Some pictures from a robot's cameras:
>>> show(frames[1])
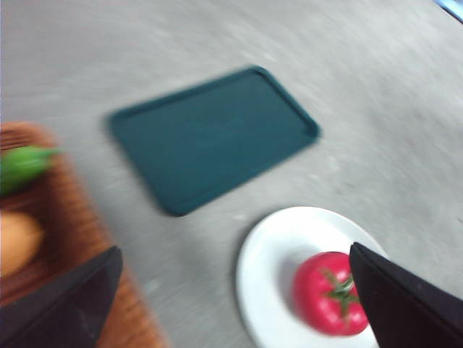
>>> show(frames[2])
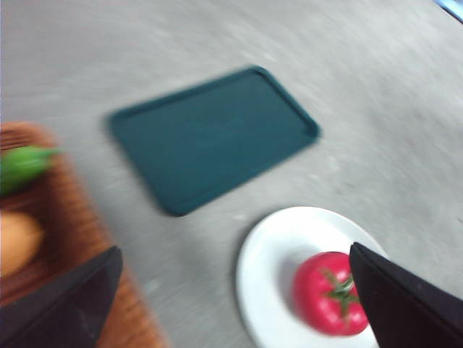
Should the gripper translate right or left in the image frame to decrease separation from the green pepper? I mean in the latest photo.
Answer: left
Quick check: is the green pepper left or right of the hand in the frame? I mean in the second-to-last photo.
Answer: left
